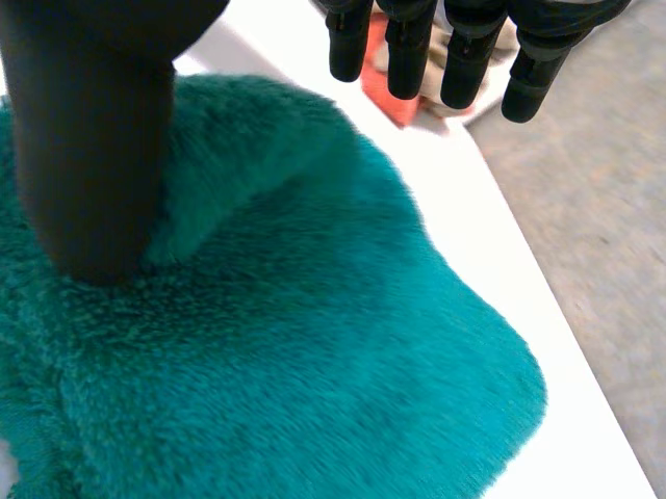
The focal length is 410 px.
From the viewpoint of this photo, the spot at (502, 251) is 21 in away.
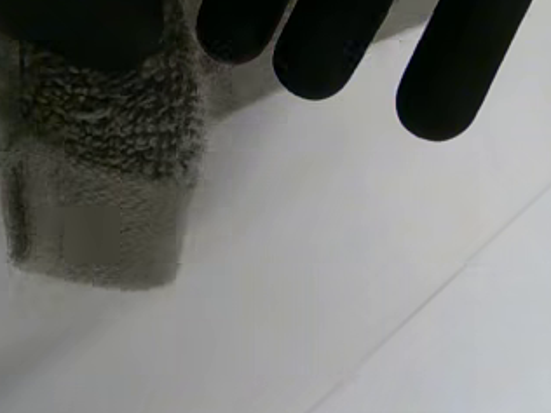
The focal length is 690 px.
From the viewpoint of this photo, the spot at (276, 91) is 11 in away.
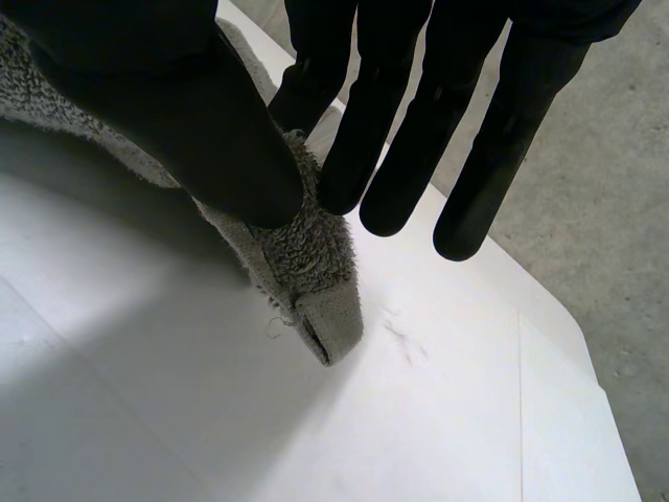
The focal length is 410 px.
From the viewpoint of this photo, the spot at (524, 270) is 24 in away.
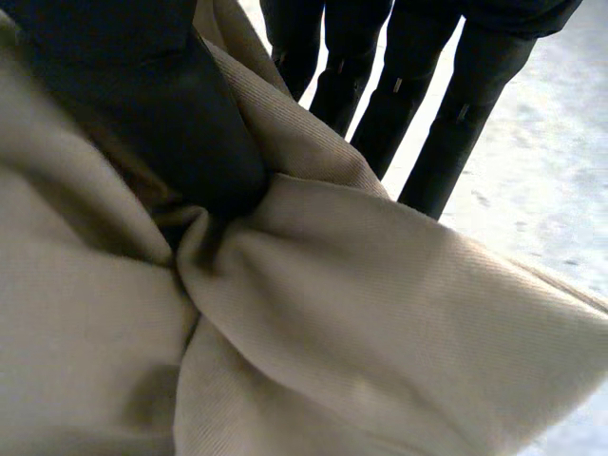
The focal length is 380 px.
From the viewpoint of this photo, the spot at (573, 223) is 25 in away.
